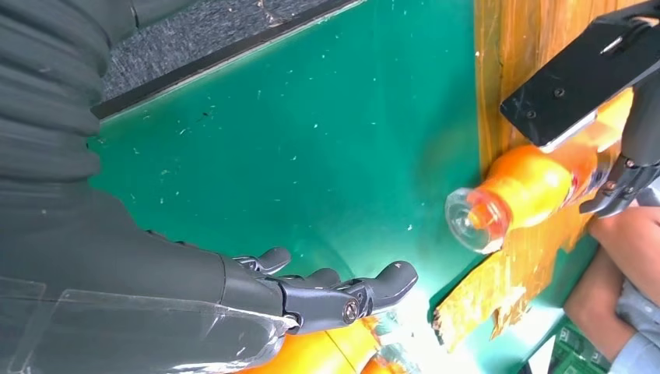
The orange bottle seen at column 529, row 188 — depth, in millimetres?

299 mm.

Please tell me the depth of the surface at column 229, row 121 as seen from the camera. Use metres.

0.193 m.

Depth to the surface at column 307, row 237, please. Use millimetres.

256 mm.

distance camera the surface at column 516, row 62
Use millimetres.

307 mm.

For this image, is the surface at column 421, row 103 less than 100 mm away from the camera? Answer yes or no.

No.

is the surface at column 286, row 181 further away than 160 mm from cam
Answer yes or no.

Yes.

